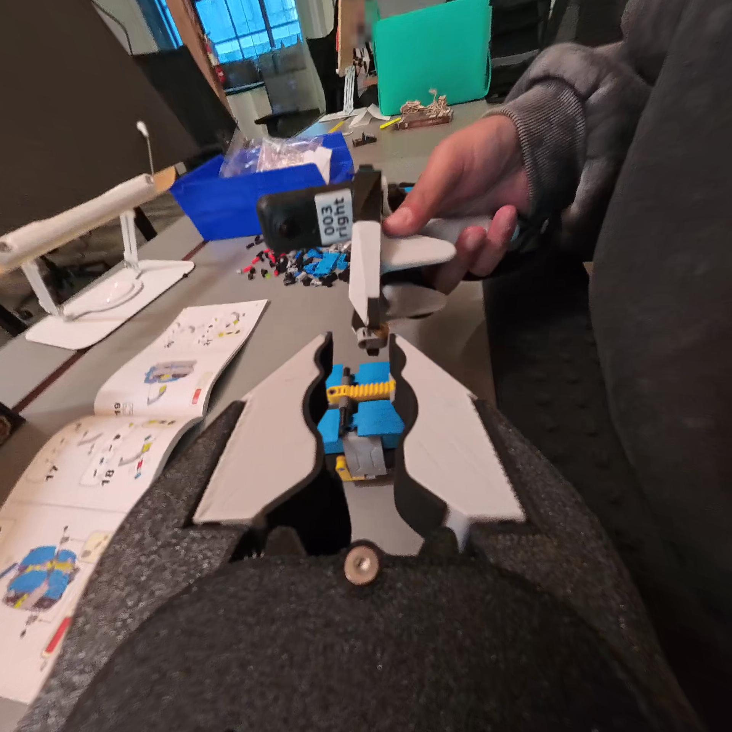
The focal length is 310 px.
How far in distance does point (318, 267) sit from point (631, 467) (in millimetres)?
395

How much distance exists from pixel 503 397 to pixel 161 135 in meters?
0.596

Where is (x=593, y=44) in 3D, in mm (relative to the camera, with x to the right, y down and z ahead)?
(747, -1058, 1010)

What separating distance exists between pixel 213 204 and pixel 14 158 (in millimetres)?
247

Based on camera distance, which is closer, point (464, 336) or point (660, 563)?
point (660, 563)

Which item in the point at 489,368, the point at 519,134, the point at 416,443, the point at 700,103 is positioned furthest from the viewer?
the point at 489,368

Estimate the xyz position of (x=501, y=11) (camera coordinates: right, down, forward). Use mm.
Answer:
(1008, -2643, 2291)

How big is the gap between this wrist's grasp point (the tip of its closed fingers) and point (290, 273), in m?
0.334

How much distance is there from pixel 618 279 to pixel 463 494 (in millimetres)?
190

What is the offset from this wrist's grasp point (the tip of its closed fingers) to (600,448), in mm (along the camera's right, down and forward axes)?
(142, 64, 34)

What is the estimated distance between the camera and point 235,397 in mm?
299

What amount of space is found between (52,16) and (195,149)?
179 mm

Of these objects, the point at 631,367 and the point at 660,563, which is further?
the point at 631,367

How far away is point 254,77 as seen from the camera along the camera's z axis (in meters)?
4.875

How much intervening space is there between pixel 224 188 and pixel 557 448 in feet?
1.969

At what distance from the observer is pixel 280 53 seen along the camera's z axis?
4.985 metres

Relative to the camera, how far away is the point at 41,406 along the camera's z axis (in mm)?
342

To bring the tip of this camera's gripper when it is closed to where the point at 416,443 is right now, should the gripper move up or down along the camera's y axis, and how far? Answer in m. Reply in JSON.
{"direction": "down", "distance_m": 0.034}

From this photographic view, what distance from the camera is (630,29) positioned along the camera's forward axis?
0.208m

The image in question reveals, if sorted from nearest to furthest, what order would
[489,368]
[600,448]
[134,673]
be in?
[134,673] < [600,448] < [489,368]

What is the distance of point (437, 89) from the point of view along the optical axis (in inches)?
44.19

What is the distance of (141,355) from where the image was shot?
0.360 metres

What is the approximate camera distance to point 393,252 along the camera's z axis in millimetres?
171

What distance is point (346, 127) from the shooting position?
1220mm

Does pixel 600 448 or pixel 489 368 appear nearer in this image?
pixel 600 448

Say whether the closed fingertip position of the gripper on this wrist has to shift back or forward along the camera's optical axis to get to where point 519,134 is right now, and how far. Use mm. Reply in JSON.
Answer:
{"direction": "forward", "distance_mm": 57}

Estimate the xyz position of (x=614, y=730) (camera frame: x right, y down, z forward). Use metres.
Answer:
(0.030, 0.044, 0.037)
